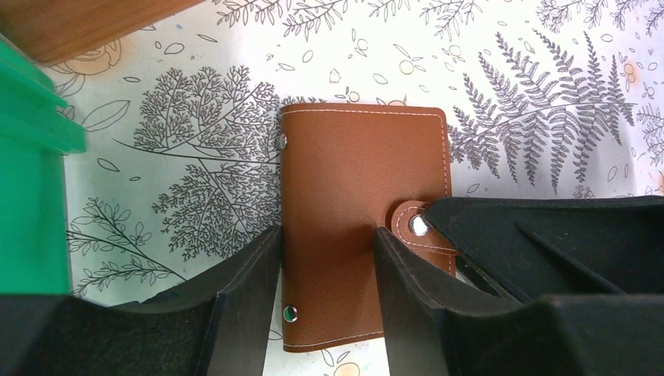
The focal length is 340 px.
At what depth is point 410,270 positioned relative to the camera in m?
0.10

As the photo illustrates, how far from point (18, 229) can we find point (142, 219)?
0.04 meters

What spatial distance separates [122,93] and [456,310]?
0.15 metres

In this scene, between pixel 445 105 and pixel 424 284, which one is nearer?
pixel 424 284

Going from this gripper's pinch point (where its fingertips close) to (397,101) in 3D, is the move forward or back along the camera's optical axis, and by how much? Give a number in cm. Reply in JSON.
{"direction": "forward", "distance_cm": 2.6}

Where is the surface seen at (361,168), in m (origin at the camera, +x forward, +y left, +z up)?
(0.153, -0.013, 0.010)

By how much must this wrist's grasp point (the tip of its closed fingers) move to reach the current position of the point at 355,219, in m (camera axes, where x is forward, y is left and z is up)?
(0.001, -0.012, 0.006)

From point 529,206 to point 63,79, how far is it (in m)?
0.19

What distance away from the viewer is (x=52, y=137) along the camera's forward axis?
0.11 metres

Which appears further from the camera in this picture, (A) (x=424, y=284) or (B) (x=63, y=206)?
(B) (x=63, y=206)

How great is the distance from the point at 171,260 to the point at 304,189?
2.46 inches

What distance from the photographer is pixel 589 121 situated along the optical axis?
0.702ft

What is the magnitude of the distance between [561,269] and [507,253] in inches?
0.73

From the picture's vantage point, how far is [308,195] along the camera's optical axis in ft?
0.48

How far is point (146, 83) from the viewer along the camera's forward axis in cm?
14.1

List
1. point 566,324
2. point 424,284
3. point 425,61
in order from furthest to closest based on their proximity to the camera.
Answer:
1. point 425,61
2. point 424,284
3. point 566,324

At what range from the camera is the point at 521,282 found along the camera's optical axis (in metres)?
0.12

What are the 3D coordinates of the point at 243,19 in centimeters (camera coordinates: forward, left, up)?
(15.5, 4.2, 7.9)

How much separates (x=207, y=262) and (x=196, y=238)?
11mm

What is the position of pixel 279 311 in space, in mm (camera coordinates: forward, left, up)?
(151, 24, -54)

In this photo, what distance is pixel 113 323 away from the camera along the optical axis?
1.59 inches

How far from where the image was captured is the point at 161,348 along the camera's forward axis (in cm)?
5.0

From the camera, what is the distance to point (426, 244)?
0.15 meters

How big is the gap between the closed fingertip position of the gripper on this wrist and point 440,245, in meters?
0.05

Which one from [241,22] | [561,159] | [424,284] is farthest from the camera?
[561,159]

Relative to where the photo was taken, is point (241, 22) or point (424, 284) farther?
point (241, 22)

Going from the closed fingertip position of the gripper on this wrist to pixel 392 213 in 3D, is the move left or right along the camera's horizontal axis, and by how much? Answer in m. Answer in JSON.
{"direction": "right", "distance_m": 0.029}
